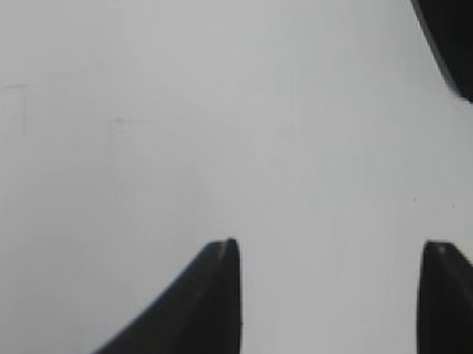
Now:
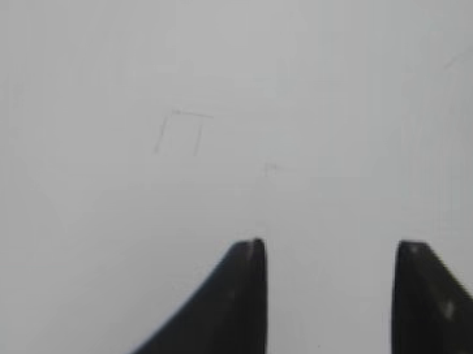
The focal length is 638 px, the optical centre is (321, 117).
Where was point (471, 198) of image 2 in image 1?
[326, 97]
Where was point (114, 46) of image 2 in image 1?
out of view
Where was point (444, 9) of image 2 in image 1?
out of view
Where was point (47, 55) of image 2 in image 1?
out of view
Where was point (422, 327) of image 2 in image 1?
on the gripper
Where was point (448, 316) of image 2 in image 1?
on the gripper
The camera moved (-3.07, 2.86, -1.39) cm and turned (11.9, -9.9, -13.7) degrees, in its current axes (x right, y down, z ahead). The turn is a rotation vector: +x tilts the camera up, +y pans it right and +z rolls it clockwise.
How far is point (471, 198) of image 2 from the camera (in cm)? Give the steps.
Same point in image 1: (326, 97)
Lens distortion: small
With the camera's turn undone = (326, 97) rotated by (-11.9, 9.9, 13.7) degrees = (426, 246)
Shift in y = 246 - 198 = 48 px
Pixels from centre = 246 - 117 = 129 px
Depth = (focal length * move down - pixels from centre * move ahead) / shift = (638 * 2.86 - 129 * (-1.39)) / 48 = (1824.68 - (-179.31)) / 48 = 2003.99 / 48 = 41.7 cm
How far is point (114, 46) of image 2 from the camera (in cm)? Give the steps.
Same point in image 1: out of view, so can't triangulate
Depth ≈ 45.4 cm
